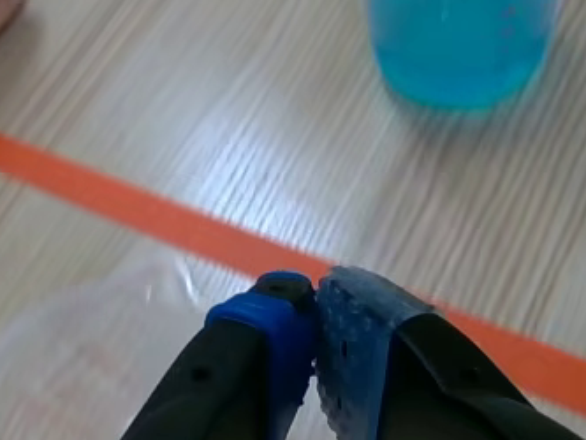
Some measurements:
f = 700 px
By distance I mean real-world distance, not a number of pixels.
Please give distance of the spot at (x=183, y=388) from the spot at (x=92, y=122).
Approximately 28.4 cm
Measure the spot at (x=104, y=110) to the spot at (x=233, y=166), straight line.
Approximately 8.2 cm
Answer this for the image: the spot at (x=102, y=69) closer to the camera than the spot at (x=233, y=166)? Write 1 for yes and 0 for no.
0
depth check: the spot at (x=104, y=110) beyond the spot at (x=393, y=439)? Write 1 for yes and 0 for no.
1
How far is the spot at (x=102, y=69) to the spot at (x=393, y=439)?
Approximately 31.1 cm
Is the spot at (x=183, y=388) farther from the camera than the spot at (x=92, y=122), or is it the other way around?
The spot at (x=92, y=122)
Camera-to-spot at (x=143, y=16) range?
Approximately 37.8 cm
